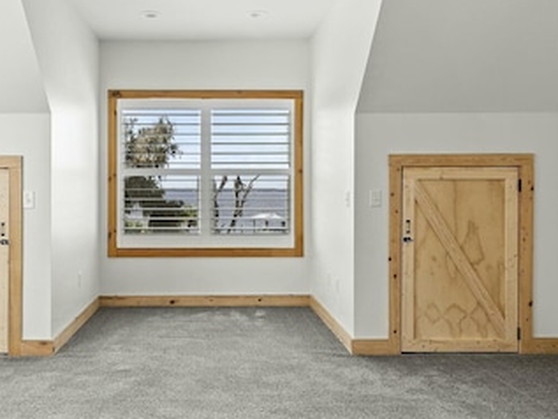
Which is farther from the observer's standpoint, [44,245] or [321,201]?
[321,201]

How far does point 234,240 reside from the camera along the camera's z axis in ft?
21.3

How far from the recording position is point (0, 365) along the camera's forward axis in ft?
13.7

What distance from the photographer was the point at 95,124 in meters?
6.08

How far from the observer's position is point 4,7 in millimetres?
3706

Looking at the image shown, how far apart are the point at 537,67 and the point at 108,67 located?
3888 millimetres

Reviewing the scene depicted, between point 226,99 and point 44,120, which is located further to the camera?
point 226,99

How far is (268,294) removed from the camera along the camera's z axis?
646 cm

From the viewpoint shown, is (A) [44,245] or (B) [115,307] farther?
(B) [115,307]

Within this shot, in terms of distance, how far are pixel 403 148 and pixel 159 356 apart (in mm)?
2354

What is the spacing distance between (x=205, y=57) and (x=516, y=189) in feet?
10.5

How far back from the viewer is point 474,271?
4.90 meters

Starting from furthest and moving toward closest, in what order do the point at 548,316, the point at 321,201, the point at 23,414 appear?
the point at 321,201, the point at 548,316, the point at 23,414

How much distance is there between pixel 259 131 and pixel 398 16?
270 cm

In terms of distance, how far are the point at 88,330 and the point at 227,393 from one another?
2028mm

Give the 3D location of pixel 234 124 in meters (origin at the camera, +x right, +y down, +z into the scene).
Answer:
(-0.47, -0.89, 6.54)

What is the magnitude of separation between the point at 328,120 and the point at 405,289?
1.69m

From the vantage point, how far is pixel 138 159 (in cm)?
644

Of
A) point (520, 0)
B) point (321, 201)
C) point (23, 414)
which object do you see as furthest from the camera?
point (321, 201)

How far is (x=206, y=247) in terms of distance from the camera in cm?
642

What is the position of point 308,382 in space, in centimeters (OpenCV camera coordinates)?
(17, 107, 397)

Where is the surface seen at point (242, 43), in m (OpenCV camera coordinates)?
(-0.39, -1.70, 6.41)

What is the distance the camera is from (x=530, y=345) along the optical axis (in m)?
4.95
